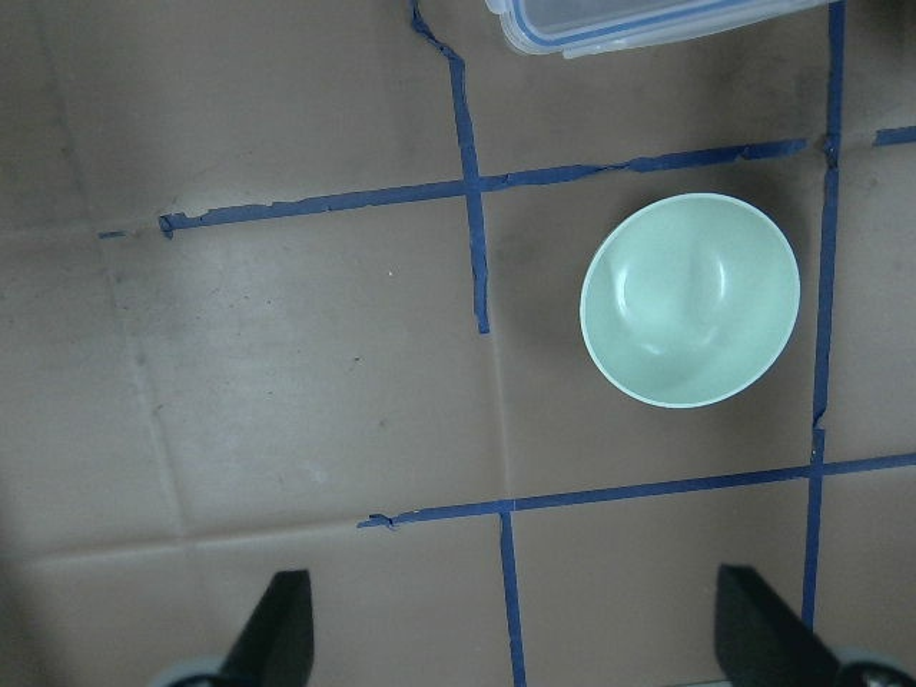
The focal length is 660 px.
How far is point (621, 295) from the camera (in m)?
0.453
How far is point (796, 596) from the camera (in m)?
0.530
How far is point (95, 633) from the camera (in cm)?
52.6
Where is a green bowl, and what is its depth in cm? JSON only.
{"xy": [689, 307], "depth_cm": 45.6}
